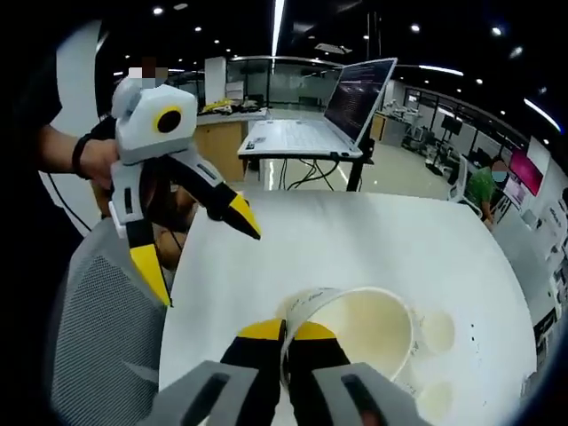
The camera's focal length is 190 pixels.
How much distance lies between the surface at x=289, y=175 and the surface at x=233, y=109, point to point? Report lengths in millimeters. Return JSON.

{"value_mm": 953}

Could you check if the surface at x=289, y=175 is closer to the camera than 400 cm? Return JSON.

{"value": true}

